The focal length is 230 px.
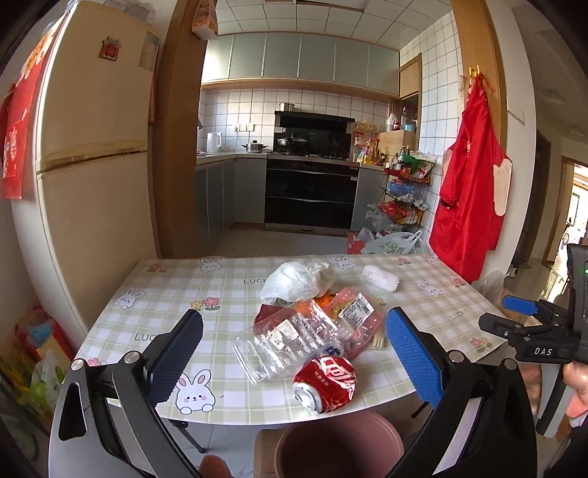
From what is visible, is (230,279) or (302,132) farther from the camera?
(302,132)

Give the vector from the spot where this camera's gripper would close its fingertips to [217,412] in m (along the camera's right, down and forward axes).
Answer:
(-0.121, 0.236, 0.144)

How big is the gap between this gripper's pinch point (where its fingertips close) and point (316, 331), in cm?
31.2

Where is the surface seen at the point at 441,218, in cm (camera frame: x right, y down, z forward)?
(83.8, -14.3, 106.9)

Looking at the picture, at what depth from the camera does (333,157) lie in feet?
7.449

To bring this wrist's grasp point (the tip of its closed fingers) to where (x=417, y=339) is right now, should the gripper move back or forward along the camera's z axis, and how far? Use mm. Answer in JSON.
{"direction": "back", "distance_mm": 51}

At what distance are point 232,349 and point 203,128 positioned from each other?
109.66 inches

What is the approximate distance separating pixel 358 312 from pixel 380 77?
8.493ft

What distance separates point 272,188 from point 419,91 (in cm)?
176.2

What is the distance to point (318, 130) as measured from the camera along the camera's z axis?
7.686 ft

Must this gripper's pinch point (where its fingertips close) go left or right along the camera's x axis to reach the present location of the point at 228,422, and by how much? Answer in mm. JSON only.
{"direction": "left", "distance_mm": 100}

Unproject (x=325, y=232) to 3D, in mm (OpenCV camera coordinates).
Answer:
(342, -125, 2374)

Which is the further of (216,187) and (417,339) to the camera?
(216,187)

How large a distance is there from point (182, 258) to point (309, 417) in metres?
0.926

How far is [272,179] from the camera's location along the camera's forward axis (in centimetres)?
216.6

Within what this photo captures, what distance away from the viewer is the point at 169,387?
0.227 feet

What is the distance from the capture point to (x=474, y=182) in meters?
0.745

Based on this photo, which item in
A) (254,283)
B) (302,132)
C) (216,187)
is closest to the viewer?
(254,283)

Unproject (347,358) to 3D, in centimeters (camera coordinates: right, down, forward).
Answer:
(10.9, 22.5, 39.7)

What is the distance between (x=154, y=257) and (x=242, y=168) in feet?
4.999

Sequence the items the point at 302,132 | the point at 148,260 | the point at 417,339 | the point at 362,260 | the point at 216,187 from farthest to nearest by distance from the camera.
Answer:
1. the point at 302,132
2. the point at 216,187
3. the point at 362,260
4. the point at 148,260
5. the point at 417,339

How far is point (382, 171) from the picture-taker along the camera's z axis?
2043 millimetres

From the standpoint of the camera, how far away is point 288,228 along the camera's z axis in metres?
2.371

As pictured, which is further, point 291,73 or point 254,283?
point 291,73

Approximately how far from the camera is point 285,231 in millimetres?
2380

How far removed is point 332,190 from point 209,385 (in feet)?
6.917

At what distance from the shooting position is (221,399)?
30.0 cm
